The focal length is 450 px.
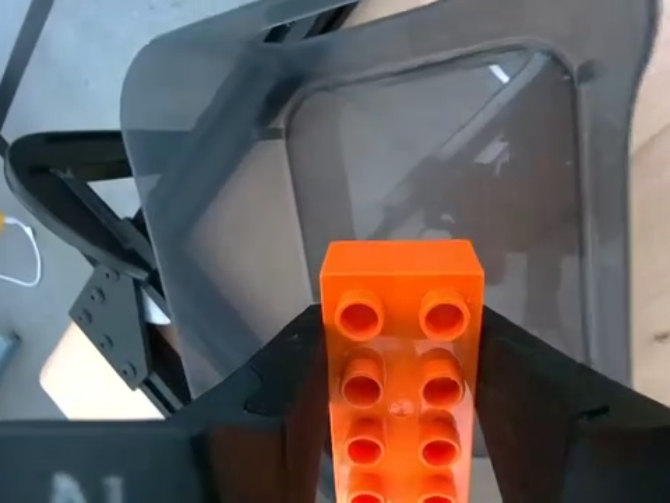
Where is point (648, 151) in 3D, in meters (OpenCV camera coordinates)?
(0.107, -0.034, 0.149)

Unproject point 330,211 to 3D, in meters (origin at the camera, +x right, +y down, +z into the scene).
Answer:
(-0.002, -0.018, 0.209)

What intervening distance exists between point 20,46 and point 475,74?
1.679 meters

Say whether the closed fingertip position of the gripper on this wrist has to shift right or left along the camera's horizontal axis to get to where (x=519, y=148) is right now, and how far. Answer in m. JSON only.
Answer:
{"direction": "right", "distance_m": 0.056}

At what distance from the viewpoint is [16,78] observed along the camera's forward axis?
1.439 metres

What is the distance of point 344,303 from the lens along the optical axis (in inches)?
3.49

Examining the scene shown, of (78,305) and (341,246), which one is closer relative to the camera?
(341,246)

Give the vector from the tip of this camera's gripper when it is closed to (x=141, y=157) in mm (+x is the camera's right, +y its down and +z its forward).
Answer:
(-75, -49, 34)

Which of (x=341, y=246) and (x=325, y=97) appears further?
(x=325, y=97)

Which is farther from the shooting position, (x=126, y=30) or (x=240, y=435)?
(x=126, y=30)

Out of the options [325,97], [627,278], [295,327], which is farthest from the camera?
[325,97]

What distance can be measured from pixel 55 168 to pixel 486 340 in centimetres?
24.0

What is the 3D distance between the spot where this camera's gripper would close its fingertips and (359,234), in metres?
0.101

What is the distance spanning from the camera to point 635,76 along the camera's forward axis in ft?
0.478

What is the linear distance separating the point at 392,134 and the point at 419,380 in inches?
4.77

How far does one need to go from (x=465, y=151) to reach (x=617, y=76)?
56 millimetres

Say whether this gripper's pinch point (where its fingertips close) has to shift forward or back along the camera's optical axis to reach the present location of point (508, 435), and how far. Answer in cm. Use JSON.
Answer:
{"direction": "back", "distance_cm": 3.1}

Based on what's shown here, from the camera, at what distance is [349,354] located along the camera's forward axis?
9.5cm

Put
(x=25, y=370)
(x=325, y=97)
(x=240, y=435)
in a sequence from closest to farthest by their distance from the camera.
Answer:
(x=240, y=435) < (x=325, y=97) < (x=25, y=370)

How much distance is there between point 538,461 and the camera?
0.068m

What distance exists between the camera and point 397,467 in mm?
103

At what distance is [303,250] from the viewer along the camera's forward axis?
0.219 m

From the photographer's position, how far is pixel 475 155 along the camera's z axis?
17.7 cm

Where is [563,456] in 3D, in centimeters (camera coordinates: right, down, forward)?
(3.2, 2.8, 6.1)

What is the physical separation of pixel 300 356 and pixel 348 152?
0.445 ft

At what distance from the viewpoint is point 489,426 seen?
0.287ft

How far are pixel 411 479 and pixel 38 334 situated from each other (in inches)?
78.02
